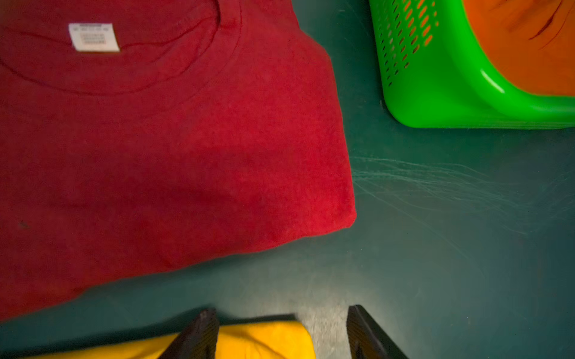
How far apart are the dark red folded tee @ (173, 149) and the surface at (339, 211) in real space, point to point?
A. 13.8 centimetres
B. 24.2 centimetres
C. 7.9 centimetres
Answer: A
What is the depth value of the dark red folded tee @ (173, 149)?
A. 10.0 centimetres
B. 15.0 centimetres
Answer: B
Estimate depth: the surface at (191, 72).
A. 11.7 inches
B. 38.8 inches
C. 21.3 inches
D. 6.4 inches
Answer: D
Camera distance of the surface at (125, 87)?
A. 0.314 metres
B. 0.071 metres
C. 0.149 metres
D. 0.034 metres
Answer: C
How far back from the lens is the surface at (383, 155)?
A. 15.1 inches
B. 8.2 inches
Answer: B
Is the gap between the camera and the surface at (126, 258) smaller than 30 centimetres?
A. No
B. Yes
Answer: B
